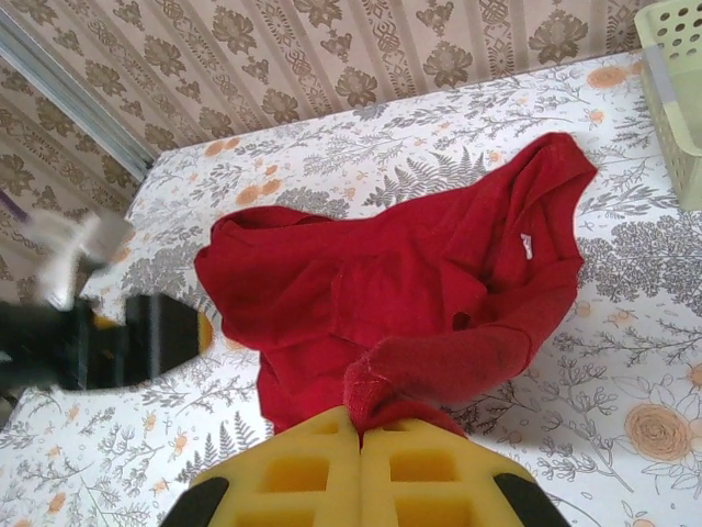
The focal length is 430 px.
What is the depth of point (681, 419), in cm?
30.2
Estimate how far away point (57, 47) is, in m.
0.696
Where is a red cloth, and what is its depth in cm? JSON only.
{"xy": [393, 313], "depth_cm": 41.3}
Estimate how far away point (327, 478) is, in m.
0.071
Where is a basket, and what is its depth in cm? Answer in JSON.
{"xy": [669, 26], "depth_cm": 42.6}
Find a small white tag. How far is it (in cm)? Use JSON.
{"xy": [524, 236], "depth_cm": 41.0}
